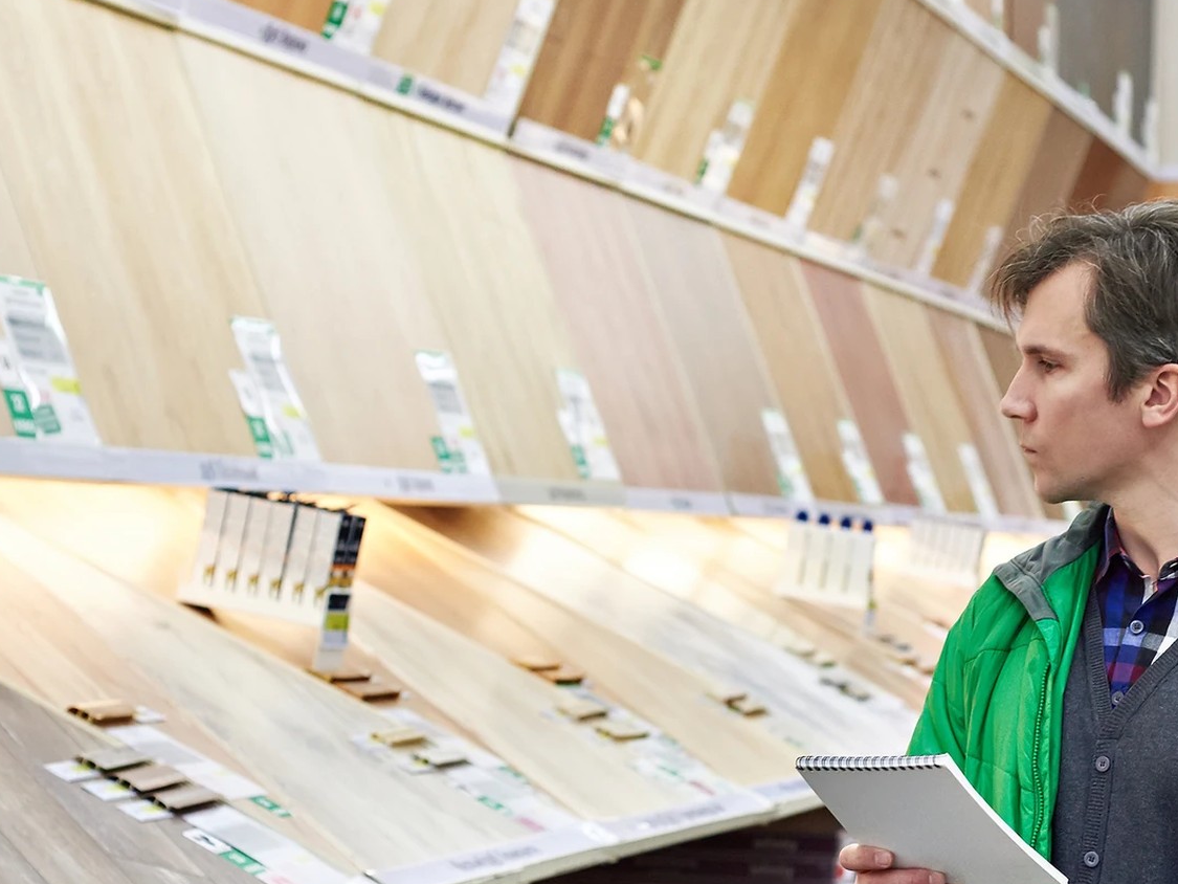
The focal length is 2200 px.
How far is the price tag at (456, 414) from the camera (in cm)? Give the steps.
Edge pixels: (424, 350), (467, 475)
Physical span ≈ 26.6 cm
Span in pixels = √((467 - 424)² + (475 - 350)²) = 132 px
Distance = focal length × physical span / span in pixels = 2200 × 26.6 / 132 = 443.3 cm
